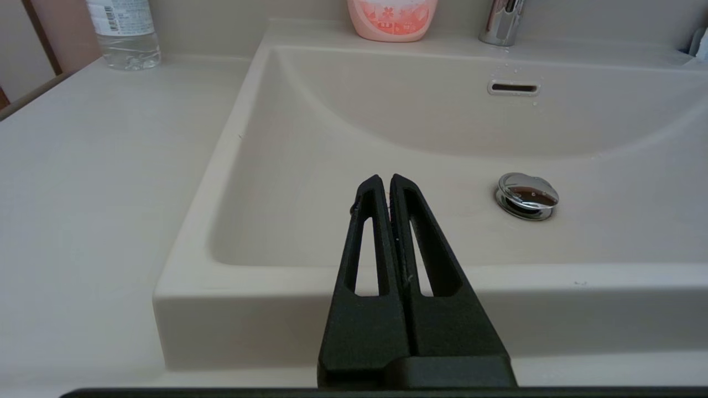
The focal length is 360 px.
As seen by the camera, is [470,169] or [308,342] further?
[470,169]

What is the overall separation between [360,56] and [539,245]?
0.28 m

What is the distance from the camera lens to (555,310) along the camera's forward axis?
150mm

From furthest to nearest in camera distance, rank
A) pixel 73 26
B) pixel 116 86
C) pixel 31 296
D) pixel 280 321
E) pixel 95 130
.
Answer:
1. pixel 73 26
2. pixel 116 86
3. pixel 95 130
4. pixel 31 296
5. pixel 280 321

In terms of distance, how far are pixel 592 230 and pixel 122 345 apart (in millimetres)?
417

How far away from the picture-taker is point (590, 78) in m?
0.43

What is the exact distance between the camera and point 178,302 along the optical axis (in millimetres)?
132

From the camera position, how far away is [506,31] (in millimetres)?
451

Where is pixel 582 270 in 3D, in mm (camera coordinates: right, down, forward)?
(97, 28, 150)

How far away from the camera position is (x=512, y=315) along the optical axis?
15.0cm

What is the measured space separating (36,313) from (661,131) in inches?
25.21

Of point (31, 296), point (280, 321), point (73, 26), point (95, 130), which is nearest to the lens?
point (280, 321)

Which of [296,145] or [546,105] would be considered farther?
[546,105]

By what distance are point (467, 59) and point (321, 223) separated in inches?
10.59

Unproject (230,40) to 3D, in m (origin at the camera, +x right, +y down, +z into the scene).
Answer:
(-0.168, -0.225, 0.486)

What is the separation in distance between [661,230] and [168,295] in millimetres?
457

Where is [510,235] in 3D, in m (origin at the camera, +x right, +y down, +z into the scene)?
(0.158, 0.031, 0.361)

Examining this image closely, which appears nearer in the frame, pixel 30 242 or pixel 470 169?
pixel 30 242

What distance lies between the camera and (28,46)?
470mm

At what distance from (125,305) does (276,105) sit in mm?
208

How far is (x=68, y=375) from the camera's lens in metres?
0.17

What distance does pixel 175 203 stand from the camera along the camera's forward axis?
10.34 inches

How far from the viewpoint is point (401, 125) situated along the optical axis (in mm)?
436
